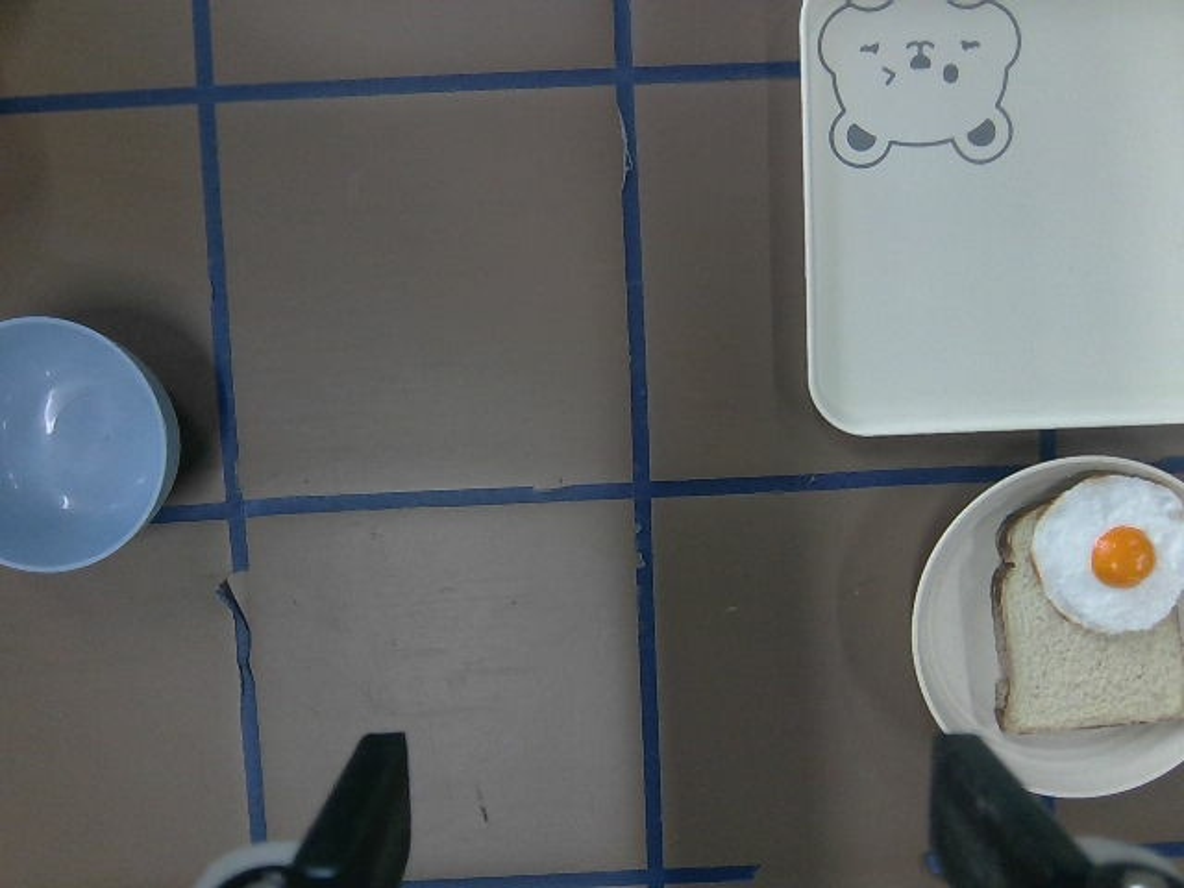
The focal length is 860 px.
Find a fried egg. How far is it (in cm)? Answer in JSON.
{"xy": [1107, 544], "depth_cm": 47.9}
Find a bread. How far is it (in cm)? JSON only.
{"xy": [1070, 676], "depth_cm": 49.2}
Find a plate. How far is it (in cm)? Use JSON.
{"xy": [1092, 763], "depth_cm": 50.2}
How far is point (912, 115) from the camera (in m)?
0.49
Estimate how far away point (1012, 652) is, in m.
0.49
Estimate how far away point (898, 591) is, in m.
0.51
